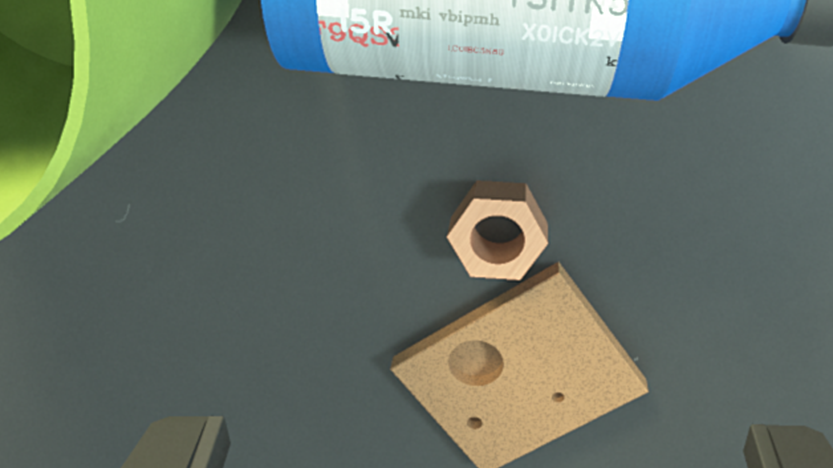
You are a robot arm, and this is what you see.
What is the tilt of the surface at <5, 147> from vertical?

about 2 degrees

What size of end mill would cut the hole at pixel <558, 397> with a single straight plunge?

about 0.2 inches

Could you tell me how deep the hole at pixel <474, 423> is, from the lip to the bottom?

about 0.2 inches

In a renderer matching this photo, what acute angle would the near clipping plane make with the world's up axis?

about 62 degrees

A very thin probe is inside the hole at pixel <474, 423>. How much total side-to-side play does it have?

about 0.3 inches

